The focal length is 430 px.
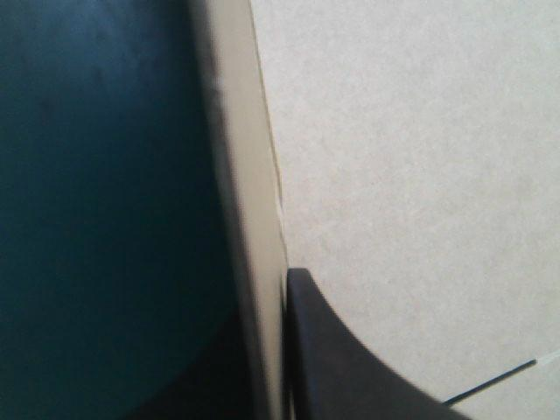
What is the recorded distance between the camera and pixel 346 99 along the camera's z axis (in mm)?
167

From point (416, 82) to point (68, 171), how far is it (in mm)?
134

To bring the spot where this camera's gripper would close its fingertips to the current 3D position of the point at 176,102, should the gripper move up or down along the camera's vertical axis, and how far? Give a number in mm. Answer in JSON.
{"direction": "up", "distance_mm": 62}

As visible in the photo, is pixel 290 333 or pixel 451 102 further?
pixel 451 102

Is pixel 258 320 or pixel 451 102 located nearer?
pixel 258 320

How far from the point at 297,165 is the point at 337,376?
107 millimetres

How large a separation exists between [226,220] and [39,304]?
0.072 metres

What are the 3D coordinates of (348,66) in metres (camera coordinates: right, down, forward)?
(0.027, -0.046, 0.164)

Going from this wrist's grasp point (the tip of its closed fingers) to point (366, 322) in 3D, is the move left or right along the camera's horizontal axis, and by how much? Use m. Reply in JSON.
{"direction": "right", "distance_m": 0.038}

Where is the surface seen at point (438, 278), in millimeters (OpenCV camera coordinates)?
(73, 41, 197)

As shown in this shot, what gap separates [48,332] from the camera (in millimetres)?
159

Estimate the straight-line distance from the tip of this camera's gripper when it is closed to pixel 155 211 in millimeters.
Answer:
64

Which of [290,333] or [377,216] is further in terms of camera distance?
[377,216]

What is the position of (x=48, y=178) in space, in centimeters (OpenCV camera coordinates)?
(-7.7, -0.4, 14.7)

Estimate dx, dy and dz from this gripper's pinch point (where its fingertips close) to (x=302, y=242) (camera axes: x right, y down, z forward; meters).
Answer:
(0.009, -0.009, 0.056)

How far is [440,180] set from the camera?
18.6 cm

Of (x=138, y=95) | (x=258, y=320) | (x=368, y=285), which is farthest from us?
(x=368, y=285)

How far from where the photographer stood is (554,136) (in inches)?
7.70

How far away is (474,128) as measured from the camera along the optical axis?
184mm

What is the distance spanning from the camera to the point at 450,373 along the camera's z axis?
0.689 feet

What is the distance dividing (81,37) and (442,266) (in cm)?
17.0

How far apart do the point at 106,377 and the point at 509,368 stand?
0.190 meters

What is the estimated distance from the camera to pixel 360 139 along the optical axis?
0.565 ft

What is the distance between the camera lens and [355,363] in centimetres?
7.3

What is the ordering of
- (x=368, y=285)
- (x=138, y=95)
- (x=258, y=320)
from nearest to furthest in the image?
(x=258, y=320) < (x=138, y=95) < (x=368, y=285)

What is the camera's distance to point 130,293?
16.4cm

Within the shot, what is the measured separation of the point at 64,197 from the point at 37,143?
0.020m
